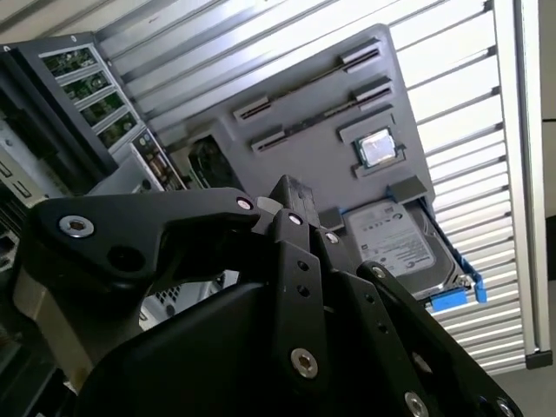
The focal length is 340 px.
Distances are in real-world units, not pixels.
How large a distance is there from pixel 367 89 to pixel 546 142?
26.45 inches

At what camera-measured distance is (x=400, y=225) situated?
0.344 meters

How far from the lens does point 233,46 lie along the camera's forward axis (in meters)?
0.319

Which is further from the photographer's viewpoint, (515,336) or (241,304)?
(515,336)

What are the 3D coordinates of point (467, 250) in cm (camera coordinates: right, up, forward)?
(25.0, -5.6, 44.8)

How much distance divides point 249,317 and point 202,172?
24.0 centimetres

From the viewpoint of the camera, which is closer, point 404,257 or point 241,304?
point 241,304

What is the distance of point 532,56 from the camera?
32.3 centimetres

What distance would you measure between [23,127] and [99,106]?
0.304 feet

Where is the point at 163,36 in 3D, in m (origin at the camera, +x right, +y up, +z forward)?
(-0.105, 0.159, 0.315)

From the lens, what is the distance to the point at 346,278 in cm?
9.7

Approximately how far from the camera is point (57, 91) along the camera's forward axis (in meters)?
0.215

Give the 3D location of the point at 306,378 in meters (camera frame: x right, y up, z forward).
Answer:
(0.005, -0.030, 0.060)

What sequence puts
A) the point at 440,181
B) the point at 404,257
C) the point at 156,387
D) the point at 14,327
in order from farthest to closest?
1. the point at 440,181
2. the point at 404,257
3. the point at 14,327
4. the point at 156,387

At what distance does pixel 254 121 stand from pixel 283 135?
33mm

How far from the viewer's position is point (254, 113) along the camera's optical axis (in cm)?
33.7

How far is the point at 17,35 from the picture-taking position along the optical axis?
316 mm

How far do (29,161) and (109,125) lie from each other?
9.8cm

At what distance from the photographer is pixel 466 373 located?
8.4 cm

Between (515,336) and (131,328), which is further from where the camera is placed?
(515,336)

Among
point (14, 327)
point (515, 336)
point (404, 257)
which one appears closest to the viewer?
point (14, 327)

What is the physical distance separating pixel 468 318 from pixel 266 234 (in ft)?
1.708

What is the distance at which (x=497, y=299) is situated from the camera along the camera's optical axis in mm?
490
